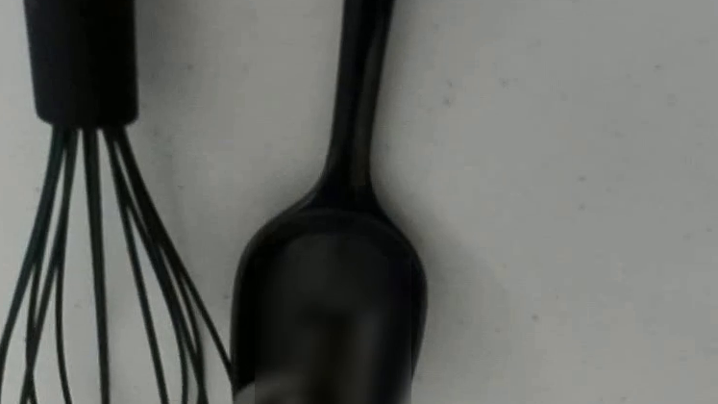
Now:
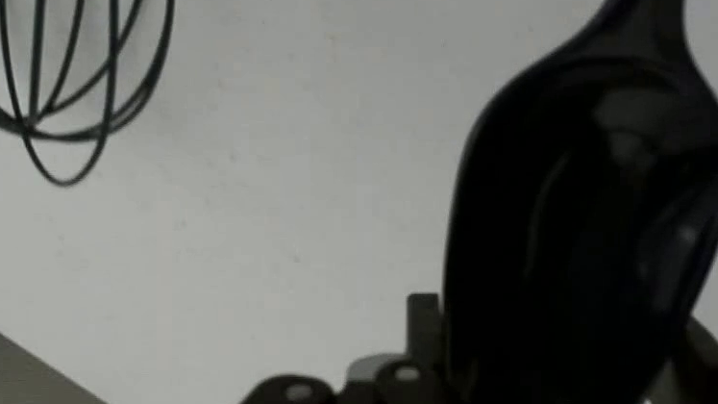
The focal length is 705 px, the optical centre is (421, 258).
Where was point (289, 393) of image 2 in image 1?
on the gripper
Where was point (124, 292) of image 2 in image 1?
out of view
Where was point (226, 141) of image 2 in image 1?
out of view
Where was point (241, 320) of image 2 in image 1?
out of view
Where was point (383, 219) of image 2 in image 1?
out of view
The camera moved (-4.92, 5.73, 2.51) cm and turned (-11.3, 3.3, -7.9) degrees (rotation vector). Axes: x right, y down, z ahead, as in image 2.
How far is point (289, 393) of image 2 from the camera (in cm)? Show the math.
Match in image 1: it moves with the camera, so can't triangulate
Depth ≈ 11.5 cm
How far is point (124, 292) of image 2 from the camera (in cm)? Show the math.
Match in image 1: out of view, so can't triangulate
Depth ≈ 27.8 cm
